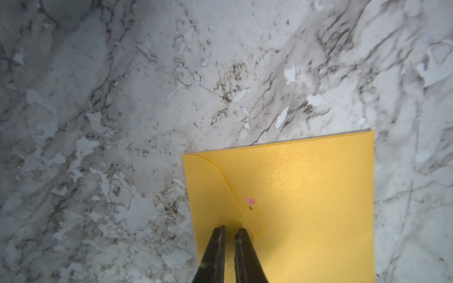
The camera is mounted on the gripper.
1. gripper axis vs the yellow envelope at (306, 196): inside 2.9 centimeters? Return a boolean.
False
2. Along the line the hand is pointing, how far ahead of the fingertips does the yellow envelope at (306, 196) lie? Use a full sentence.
The forward offset of the yellow envelope at (306, 196) from the gripper's fingertips along the gripper's pointing direction is 0.7 centimeters.
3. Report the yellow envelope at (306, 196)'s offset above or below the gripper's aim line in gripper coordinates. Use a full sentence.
The gripper's vertical error to the yellow envelope at (306, 196), expressed in its own frame, is 2.2 centimeters up.
